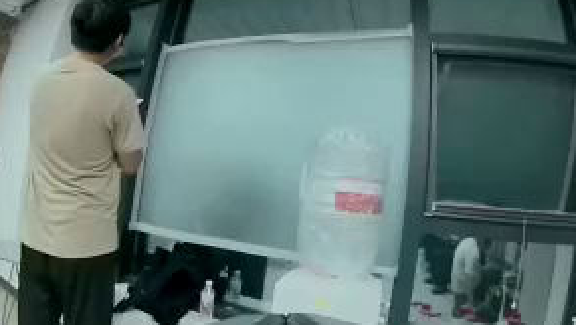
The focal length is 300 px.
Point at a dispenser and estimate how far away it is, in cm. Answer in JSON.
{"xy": [339, 292], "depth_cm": 77.5}
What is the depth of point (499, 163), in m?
1.252
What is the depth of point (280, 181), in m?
1.569
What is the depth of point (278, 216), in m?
1.554
